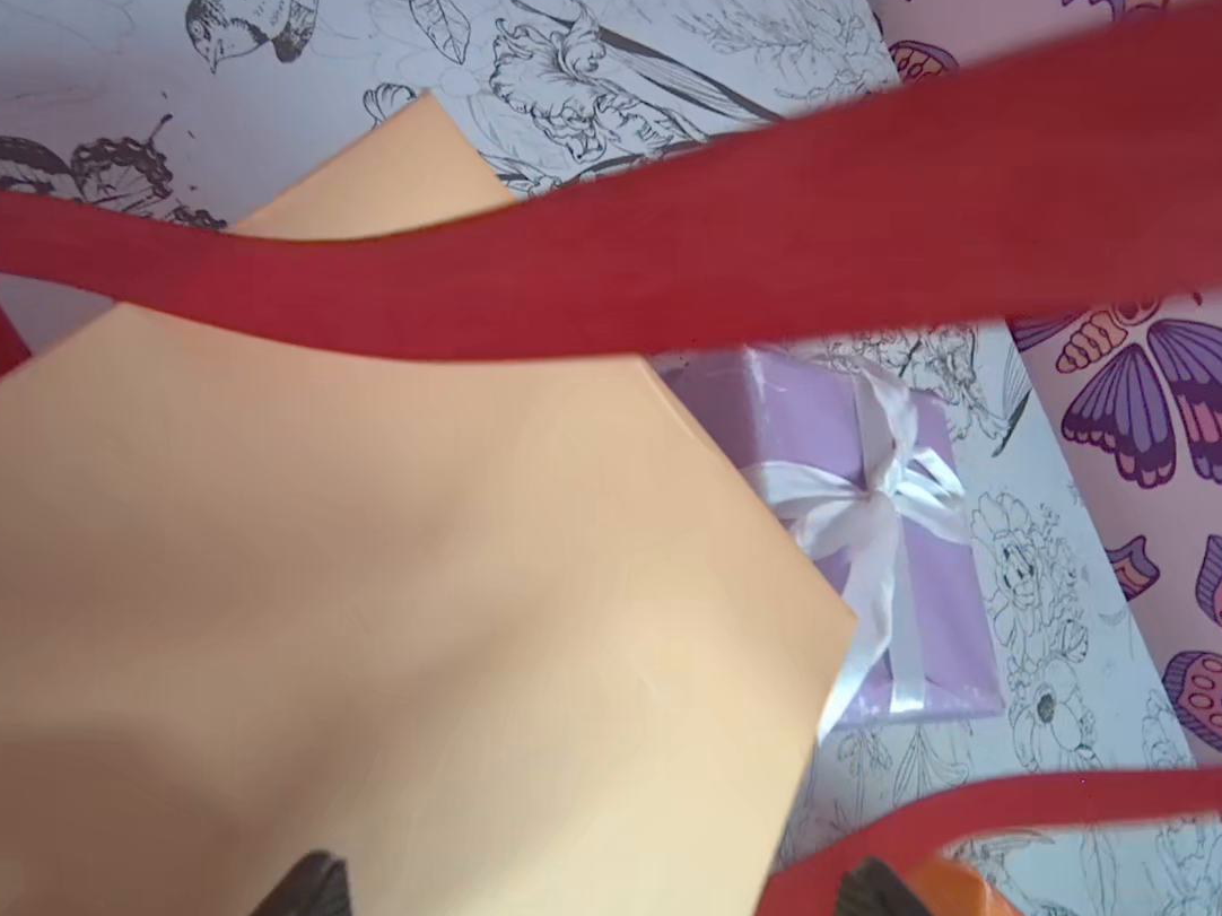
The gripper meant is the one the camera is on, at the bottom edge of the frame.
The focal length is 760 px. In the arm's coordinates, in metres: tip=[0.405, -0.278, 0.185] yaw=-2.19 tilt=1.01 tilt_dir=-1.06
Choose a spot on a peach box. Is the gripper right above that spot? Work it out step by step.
Peach box: pixel (208, 626)
Going straight down, the gripper lands at: (469, 880)
Gap right in the image ~ -0.045 m
Gap up in the image ~ 0.034 m
Image right, in the arm's axes = (cos(yaw), sin(yaw)) = (cos(-2.19), sin(-2.19)) = (-0.580, -0.814)
Image up, in the arm's axes = (-sin(yaw), cos(yaw)) = (0.814, -0.580)
Move = gap right * image right + gap up * image up = -0.045 * (-0.580, -0.814) + 0.034 * (0.814, -0.580) = (0.054, 0.017) m
New position = tip + move = (0.405, -0.278) + (0.054, 0.017) = (0.459, -0.261) m
Distance to move = sqrt(0.054**2 + 0.017**2) = 0.057 m
Lined up (within 0.02 m)? 0.057 >= 0.02, so no
